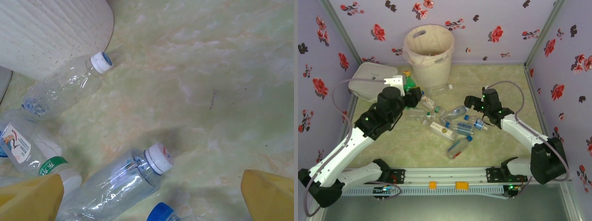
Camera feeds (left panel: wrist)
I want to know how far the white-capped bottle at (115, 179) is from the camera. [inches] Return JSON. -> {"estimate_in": 7.6}
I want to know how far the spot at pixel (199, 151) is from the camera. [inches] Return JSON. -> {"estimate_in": 8.4}
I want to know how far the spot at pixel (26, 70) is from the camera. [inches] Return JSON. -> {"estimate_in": 11.8}
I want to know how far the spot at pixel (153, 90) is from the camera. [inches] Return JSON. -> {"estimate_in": 10.5}
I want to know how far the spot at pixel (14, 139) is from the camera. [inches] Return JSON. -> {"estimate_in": 10.9}
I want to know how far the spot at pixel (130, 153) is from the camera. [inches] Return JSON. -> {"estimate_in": 7.8}
